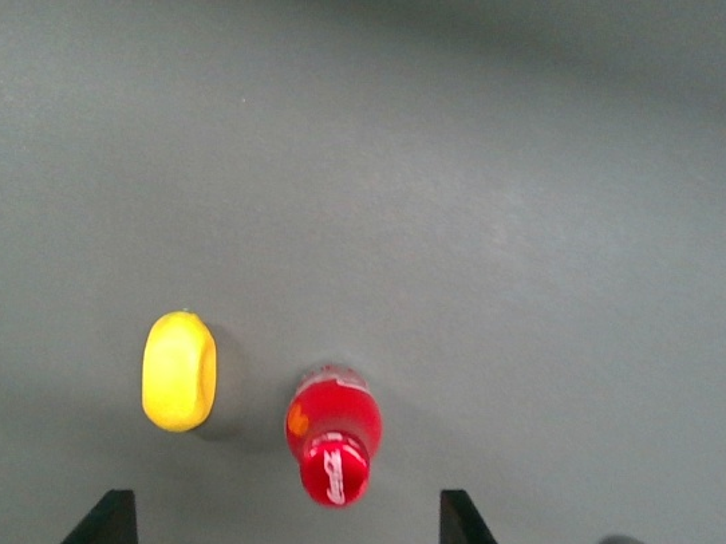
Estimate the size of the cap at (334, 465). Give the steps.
Actual span ≈ 2.7 cm
Endpoints: (334, 432), (334, 507)
Span in pixels = 507 − 432 = 75 px
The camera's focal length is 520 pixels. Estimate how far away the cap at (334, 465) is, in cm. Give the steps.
Distance from the camera = focal length × actual span ÷ span in pixels = 520 × 2.7 ÷ 75 = 18.7 cm
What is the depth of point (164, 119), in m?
0.369
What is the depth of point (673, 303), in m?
0.369
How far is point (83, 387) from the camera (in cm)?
37.3
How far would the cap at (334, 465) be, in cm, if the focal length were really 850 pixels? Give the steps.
Distance from the camera = focal length × actual span ÷ span in pixels = 850 × 2.7 ÷ 75 = 30.6 cm
